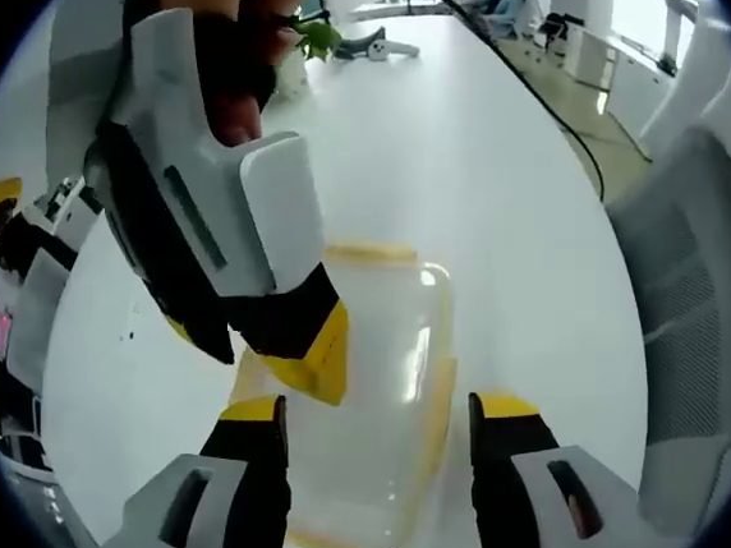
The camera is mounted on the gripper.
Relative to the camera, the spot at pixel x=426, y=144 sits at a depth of 32 centimeters.
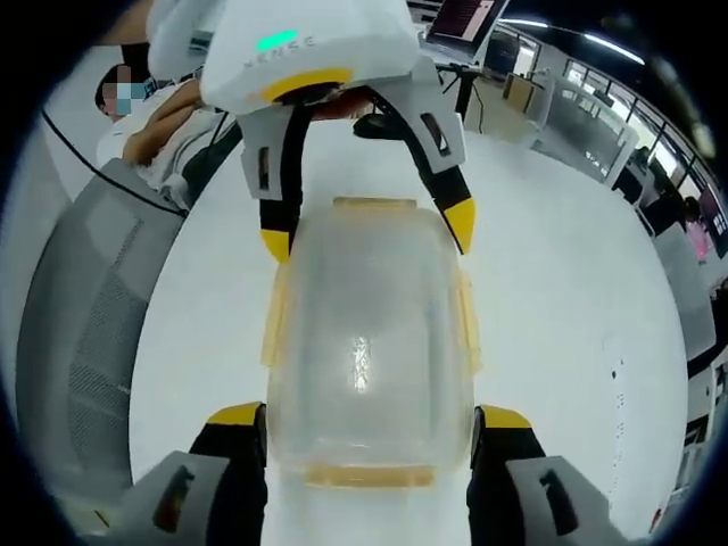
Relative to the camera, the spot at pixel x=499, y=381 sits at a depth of 17 centimeters.
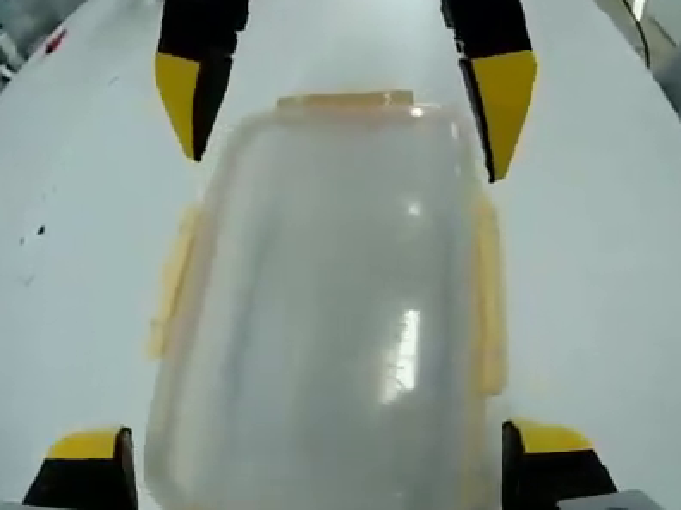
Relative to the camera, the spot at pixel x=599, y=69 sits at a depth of 24 centimeters.
